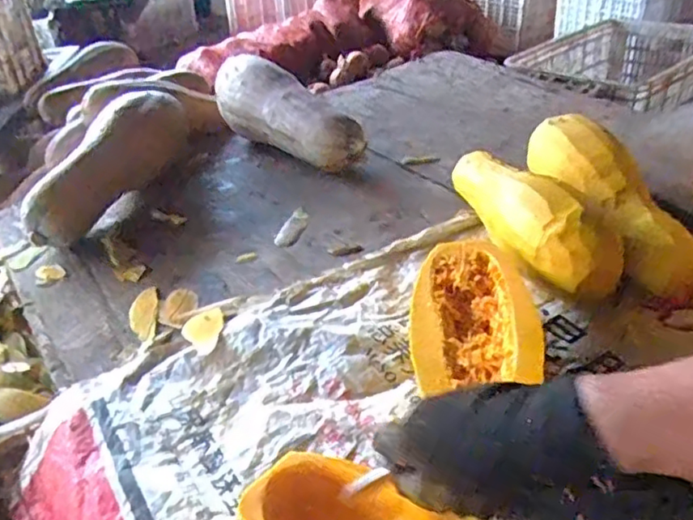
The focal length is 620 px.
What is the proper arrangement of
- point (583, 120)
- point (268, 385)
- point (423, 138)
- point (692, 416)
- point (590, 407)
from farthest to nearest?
1. point (423, 138)
2. point (583, 120)
3. point (268, 385)
4. point (590, 407)
5. point (692, 416)

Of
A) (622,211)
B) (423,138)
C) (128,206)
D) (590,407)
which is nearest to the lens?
(590,407)

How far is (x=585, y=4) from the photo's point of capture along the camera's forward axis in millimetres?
2273

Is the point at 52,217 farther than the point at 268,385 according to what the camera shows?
Yes

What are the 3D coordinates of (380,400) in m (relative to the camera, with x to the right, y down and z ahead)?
(0.031, 0.129, 0.568)

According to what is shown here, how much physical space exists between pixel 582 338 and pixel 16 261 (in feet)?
2.411

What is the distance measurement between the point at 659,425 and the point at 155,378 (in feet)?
1.554

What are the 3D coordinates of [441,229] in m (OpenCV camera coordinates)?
(0.118, -0.038, 0.766)

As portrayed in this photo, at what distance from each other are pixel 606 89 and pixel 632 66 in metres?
0.745

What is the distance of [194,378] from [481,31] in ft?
7.199

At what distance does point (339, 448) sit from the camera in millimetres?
524

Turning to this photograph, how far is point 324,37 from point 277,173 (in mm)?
1272

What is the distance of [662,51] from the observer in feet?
6.232

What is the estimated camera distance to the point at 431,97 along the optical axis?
118.3 cm

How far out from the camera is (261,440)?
0.535 m

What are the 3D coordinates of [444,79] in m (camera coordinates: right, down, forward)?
(0.201, -0.368, 1.262)

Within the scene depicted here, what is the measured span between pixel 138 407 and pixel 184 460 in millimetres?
84

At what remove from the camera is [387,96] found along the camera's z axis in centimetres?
121.1

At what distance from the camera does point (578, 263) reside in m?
0.594

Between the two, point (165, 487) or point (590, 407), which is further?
point (165, 487)

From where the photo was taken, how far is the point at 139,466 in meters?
0.528

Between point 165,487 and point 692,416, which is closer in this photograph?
point 692,416

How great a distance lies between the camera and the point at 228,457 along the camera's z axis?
53.0 cm
